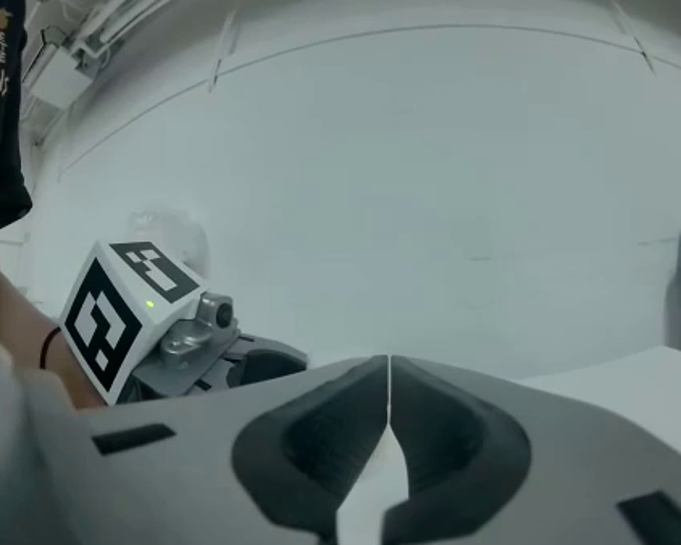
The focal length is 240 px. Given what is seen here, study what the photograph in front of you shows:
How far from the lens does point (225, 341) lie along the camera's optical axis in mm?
184

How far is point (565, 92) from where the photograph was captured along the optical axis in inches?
21.78

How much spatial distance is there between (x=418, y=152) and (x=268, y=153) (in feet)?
2.019

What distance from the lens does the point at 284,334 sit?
0.940 meters

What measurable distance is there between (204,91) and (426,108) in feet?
4.016

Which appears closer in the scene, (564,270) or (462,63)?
(564,270)

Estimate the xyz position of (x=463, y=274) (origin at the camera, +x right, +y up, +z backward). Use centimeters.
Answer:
(40.1, -1.7, -73.2)

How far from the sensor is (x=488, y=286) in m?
0.708

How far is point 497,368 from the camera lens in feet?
2.310

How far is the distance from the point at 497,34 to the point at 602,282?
1.175 metres

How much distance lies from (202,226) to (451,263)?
1.052 m

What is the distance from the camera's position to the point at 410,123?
2.516 ft

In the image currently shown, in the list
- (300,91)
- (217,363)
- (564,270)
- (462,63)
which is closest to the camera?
(217,363)

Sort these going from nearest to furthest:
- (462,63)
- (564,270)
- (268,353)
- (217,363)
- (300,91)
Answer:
(217,363)
(268,353)
(564,270)
(462,63)
(300,91)

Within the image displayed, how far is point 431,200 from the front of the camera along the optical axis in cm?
75.6

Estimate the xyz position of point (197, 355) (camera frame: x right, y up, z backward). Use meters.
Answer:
(-0.094, -0.055, -0.155)

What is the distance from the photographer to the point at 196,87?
112.1 cm

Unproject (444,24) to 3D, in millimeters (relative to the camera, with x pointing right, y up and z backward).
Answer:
(417, 1127, -696)

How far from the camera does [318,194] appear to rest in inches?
34.71

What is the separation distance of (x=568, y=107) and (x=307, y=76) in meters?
1.152

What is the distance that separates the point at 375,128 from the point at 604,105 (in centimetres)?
103.7

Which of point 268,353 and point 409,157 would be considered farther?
point 409,157

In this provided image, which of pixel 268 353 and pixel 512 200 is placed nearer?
pixel 268 353
